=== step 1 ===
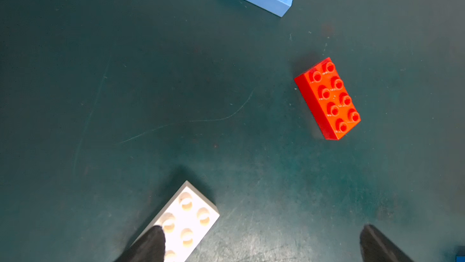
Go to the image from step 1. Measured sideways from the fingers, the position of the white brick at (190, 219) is 5 centimeters left.
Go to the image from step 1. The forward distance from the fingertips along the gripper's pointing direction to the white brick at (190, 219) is 4 centimeters.
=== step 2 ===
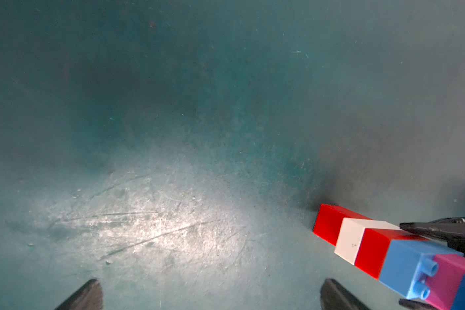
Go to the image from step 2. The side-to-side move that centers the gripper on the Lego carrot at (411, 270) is 14 centimeters right.
